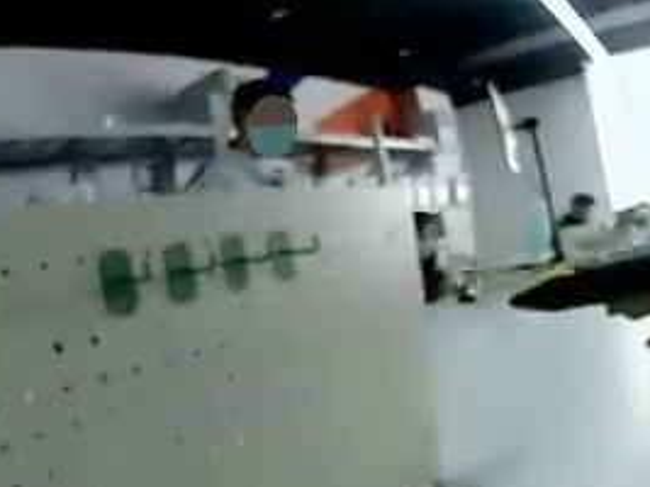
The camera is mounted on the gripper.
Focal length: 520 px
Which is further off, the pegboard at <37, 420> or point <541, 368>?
I'd go with point <541, 368>.

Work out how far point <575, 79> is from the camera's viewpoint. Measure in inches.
Approximately 190.9 inches.

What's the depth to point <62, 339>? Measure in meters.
I'd say 0.287 meters.

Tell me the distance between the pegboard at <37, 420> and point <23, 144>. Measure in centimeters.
That's roughly 225.4 centimeters.

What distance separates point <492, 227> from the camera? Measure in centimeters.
I'd say 504.4 centimeters.

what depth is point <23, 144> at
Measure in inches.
The depth is 81.7 inches.

